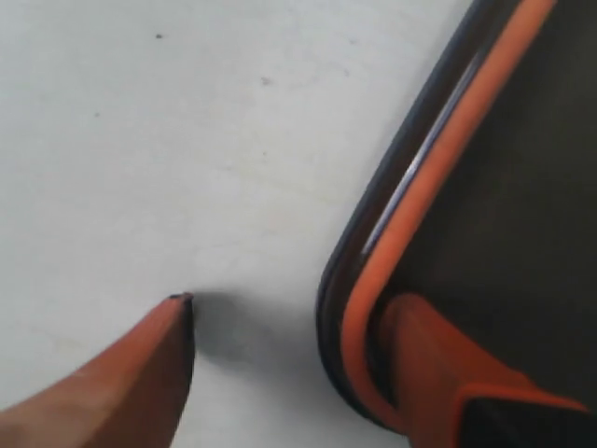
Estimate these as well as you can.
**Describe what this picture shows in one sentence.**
Blurry orange gripper fingers are close to the rounded corner of a dark object with an orange edge, on a pale, speckled surface.

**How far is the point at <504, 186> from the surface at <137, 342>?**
The point at <504, 186> and the surface at <137, 342> sit about 9.6 cm from each other.

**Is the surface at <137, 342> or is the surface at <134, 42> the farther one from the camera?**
Between the surface at <137, 342> and the surface at <134, 42>, the one lying at greater depth is the surface at <134, 42>.

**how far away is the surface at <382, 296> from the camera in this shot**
Along the camera's viewing axis, the surface at <382, 296> is 12.6 cm out.

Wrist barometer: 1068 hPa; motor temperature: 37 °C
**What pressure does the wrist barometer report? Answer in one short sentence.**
The wrist barometer reports 1068 hPa.

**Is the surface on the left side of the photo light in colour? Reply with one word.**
Yes

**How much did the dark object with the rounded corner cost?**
The photo can't show what it cost.

